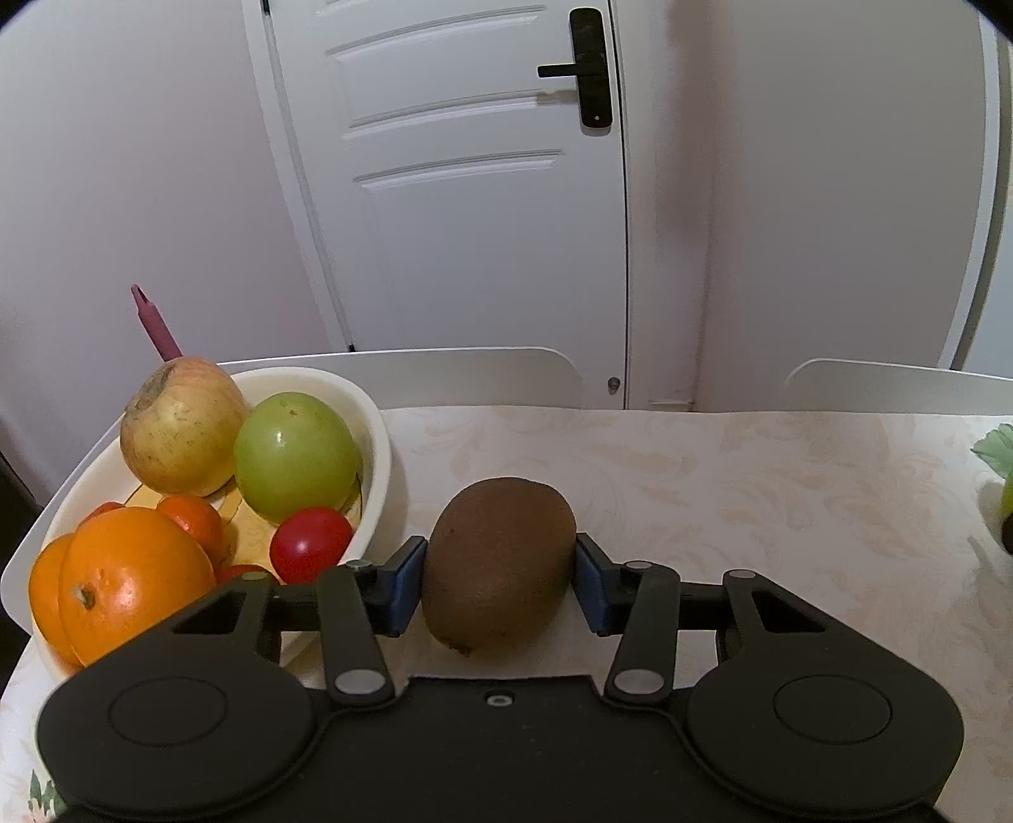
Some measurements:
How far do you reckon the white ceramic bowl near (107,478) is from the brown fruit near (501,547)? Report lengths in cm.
Around 24.1 cm.
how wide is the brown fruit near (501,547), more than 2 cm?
Yes.
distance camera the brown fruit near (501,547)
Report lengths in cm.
The camera is 13.0 cm from the brown fruit near (501,547).
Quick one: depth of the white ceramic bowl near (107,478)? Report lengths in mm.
About 204 mm from the camera.
